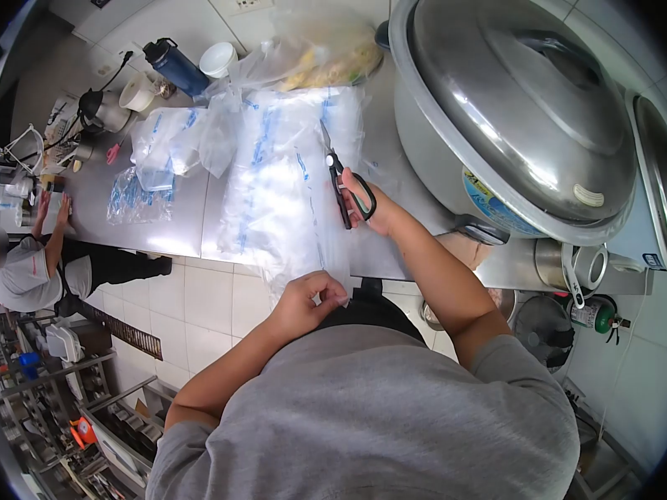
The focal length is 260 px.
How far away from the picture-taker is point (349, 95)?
48.1cm

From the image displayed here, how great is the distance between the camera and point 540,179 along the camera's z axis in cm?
18.7

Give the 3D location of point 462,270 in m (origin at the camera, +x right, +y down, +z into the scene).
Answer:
(0.194, 0.029, 0.348)

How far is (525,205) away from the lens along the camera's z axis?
0.697ft

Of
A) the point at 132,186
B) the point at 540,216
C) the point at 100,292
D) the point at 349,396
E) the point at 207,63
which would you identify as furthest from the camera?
the point at 100,292

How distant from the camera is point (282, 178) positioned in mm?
495

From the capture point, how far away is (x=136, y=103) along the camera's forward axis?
21.42 inches

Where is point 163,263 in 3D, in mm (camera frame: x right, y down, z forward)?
(-1151, 87, 1463)

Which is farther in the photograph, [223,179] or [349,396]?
[223,179]

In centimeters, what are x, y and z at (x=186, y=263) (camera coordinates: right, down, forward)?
(-98.5, 8.8, 151.7)

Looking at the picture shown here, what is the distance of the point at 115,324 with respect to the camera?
1.66 metres

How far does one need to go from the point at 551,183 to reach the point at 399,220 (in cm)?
23.8

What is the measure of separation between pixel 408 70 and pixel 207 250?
553mm

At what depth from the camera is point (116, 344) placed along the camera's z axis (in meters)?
1.66

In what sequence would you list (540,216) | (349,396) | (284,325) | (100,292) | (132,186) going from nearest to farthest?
(349,396) < (540,216) < (284,325) < (132,186) < (100,292)

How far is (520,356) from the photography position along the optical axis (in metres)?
0.20

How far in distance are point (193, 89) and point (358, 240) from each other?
2.047 feet

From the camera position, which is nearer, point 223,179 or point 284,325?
point 284,325

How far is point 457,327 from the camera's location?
335mm

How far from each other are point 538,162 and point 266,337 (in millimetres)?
390

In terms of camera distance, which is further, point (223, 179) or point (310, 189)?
point (223, 179)

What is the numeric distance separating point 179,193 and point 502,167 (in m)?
0.68

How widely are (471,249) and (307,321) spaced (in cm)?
34.7
